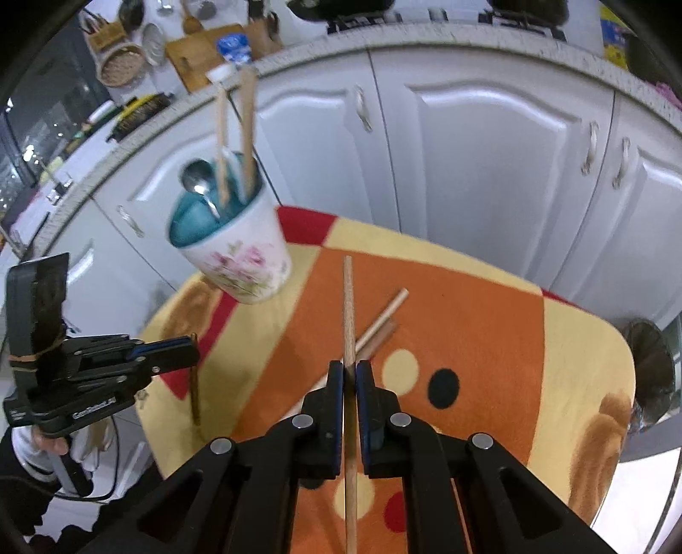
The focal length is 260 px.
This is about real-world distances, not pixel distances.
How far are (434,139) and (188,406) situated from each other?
59.0 cm

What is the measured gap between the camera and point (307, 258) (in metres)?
0.32

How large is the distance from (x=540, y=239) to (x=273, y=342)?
1.885 ft

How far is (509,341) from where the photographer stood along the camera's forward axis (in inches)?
7.92

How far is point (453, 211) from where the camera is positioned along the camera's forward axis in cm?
54.6

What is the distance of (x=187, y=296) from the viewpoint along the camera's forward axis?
1.136ft

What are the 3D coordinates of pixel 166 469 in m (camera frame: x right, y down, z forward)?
(-0.197, 0.185, 0.197)

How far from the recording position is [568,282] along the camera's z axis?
477 mm

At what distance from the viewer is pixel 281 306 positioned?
11.34 inches

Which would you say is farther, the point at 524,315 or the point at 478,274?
the point at 478,274

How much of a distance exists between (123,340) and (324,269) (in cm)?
22.9

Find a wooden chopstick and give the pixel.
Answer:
(348, 307)

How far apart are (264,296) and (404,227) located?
1.659ft

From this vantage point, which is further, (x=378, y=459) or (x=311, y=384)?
(x=311, y=384)

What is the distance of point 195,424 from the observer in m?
0.23

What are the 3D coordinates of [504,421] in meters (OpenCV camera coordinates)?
(0.129, 0.095, 0.166)

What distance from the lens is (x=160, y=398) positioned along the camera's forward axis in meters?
0.25

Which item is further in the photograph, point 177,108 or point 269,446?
point 177,108
